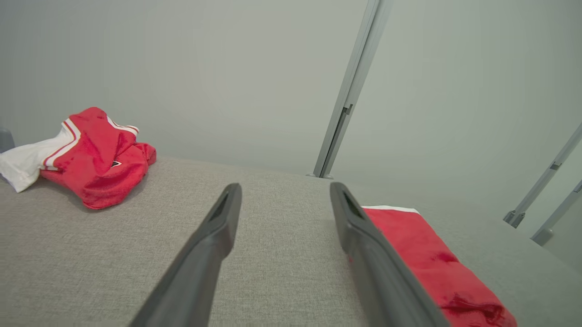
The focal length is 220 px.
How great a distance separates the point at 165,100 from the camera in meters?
0.62

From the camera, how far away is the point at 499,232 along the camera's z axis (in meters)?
0.46

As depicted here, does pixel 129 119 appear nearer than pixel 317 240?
No

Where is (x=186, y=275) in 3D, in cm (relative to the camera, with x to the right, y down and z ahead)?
(-2.8, 3.2, 6.2)

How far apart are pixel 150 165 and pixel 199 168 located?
3.10 inches

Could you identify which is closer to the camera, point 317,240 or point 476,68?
point 317,240

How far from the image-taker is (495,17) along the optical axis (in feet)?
2.11

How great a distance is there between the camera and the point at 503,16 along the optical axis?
0.64 meters

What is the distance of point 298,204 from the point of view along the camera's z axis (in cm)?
36.1

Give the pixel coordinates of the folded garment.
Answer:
(422, 255)

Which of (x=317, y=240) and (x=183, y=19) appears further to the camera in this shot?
(x=183, y=19)

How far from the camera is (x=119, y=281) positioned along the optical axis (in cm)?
19.1

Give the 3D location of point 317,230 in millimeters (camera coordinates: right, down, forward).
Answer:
(37, 96, 310)

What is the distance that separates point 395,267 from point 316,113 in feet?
2.21

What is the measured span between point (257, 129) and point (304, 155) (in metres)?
0.18

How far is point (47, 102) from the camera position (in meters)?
0.57

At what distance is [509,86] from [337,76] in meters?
0.62

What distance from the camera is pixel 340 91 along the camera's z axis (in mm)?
693
